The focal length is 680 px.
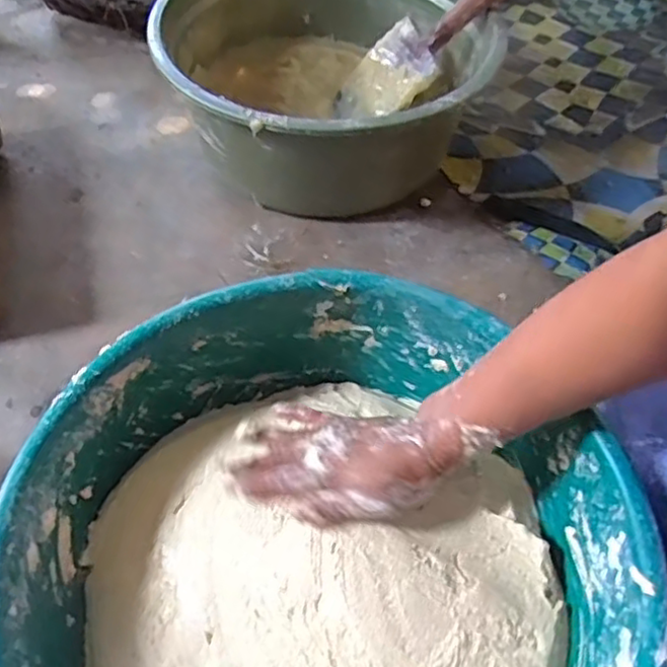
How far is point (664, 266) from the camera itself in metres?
0.375

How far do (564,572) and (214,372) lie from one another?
33.0cm

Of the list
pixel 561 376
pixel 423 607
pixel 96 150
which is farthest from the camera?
pixel 96 150

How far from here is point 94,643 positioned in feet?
1.639

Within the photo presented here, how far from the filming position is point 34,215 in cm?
87.5

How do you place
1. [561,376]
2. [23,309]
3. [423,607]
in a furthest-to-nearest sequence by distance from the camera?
[23,309], [423,607], [561,376]

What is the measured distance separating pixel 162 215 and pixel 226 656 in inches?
22.86

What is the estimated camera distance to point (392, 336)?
60.7 centimetres

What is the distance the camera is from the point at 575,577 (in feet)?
1.721

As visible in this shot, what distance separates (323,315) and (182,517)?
20.6 cm

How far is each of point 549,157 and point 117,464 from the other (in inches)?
28.12

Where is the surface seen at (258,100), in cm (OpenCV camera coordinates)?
(-10.5, -32.5, 95.1)

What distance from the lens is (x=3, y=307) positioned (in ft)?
2.470

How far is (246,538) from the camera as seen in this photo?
0.516m

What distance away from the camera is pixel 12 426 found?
2.244 ft

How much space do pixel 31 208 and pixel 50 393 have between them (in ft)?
0.991

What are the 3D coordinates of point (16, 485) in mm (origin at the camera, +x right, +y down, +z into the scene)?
(-220, 105, 464)

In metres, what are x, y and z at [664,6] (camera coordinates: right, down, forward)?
(0.562, -0.556, 1.190)

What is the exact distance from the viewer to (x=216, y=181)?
90.4cm

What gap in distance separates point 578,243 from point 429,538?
1.580 feet

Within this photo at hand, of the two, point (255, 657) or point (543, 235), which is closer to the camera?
point (255, 657)

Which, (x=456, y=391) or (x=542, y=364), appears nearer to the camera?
(x=542, y=364)

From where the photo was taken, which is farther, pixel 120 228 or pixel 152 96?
pixel 152 96
